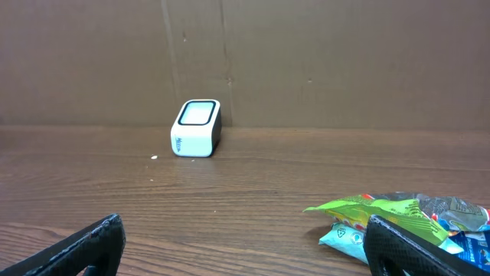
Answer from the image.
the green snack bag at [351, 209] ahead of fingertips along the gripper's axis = 14 centimetres
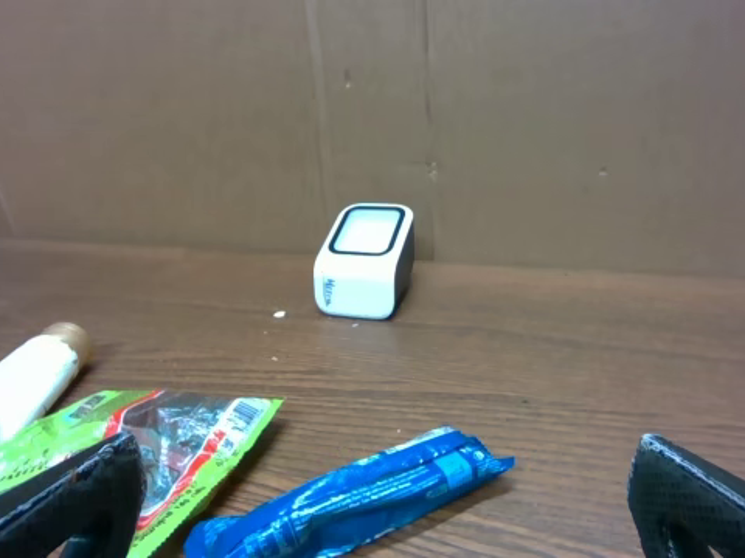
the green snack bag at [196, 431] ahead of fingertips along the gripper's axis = 20 centimetres
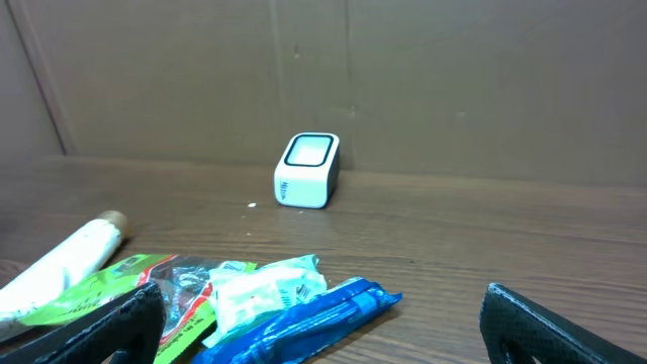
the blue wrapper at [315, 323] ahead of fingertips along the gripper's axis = 13 centimetres
